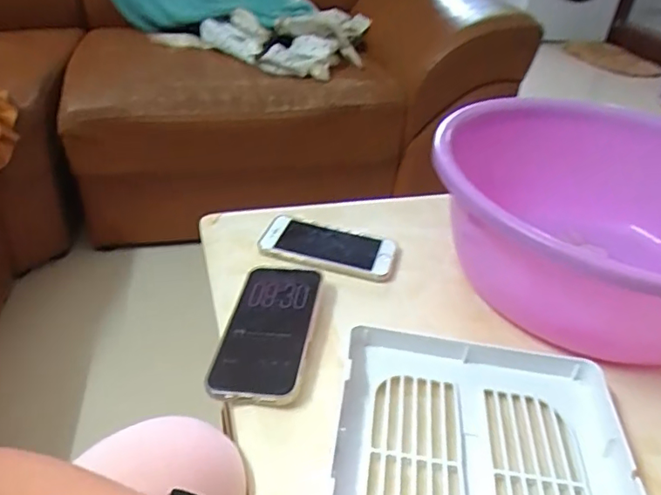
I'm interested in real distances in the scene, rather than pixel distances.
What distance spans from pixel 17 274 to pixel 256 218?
2.499ft

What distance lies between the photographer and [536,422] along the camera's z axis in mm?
409

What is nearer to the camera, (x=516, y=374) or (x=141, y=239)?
(x=516, y=374)

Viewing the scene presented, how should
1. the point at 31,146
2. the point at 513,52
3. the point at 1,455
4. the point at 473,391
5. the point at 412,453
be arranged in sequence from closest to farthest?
the point at 1,455 < the point at 412,453 < the point at 473,391 < the point at 31,146 < the point at 513,52

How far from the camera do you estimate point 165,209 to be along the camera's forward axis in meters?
1.227

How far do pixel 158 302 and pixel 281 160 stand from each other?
44.8 centimetres

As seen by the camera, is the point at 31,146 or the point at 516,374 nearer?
the point at 516,374

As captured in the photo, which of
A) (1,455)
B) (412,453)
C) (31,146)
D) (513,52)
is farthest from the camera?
(513,52)

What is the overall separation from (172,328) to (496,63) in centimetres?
94.0

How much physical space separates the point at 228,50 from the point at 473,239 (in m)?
0.943

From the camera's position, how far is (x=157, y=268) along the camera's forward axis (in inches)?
50.36

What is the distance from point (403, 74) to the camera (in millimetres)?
1272

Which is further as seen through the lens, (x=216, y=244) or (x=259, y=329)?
(x=216, y=244)

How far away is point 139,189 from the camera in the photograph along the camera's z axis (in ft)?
3.843

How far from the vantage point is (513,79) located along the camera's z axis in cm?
119.1

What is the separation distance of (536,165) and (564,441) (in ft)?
1.024

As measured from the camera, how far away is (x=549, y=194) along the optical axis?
629 mm

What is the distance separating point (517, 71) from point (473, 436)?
98.7cm

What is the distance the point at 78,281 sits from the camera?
1.221 metres

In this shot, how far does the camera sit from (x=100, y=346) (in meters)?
1.250

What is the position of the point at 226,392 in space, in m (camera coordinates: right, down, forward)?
(-0.078, 0.108, 0.405)

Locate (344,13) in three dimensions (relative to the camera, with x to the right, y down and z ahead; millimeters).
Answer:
(35, -606, 1409)

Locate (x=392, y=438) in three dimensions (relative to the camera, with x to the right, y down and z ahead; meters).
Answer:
(0.044, 0.135, 0.384)
